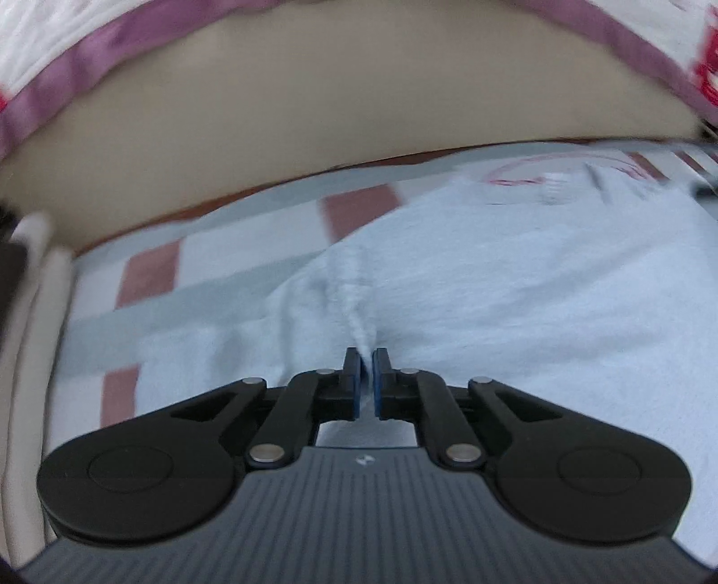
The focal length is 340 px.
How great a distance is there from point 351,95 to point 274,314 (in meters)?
0.21

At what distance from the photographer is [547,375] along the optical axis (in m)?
0.18

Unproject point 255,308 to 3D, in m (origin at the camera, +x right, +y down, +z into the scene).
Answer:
(-0.079, 0.014, 0.231)

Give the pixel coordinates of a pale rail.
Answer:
[32,314]

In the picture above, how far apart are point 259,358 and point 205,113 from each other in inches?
8.85

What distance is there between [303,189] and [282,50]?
0.14 meters

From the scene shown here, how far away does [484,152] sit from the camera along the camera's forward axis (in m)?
0.35

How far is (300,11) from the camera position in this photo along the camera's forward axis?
7.83 inches

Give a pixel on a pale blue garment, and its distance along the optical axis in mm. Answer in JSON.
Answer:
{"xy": [515, 292], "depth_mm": 223}

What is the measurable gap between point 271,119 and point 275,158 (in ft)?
0.14

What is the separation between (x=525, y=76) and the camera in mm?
300

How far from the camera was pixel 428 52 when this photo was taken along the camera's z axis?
10.27 inches

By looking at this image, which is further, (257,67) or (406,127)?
(406,127)

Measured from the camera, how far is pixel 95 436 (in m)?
0.05

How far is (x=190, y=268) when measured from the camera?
26.1 centimetres

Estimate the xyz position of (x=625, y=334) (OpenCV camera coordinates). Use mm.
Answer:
(192, 33, 190)

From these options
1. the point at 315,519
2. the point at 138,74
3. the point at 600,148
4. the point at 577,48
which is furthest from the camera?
the point at 600,148

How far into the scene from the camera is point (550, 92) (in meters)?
0.32
